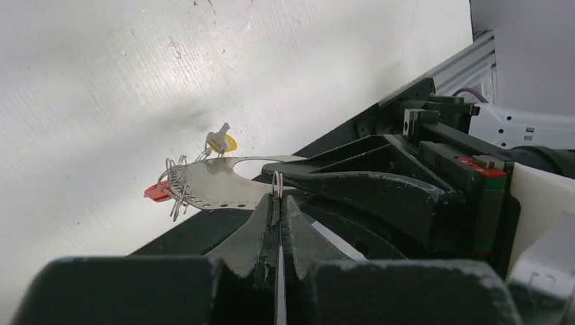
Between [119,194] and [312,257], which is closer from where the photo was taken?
[312,257]

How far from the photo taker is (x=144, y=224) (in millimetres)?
374

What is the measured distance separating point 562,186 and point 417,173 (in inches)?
2.16

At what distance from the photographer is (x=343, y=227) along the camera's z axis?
158 mm

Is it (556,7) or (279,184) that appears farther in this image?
(556,7)

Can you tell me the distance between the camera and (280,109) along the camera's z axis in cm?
43.8

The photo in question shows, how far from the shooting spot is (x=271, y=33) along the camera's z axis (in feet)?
1.34

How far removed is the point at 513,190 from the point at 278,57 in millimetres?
361

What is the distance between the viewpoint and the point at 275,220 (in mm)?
107

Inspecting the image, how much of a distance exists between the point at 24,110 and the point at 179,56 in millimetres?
161

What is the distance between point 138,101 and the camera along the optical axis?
0.35 metres

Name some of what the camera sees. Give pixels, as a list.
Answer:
- keyring (277,180)

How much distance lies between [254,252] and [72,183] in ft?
1.09

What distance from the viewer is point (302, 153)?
0.47 m

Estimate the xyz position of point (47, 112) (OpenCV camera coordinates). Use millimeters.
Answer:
(-239, -49, 307)

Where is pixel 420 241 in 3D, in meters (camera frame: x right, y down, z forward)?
(0.052, 0.031, 0.122)

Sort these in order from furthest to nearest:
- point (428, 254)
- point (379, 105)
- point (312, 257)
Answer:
1. point (379, 105)
2. point (428, 254)
3. point (312, 257)

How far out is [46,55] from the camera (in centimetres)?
29.9
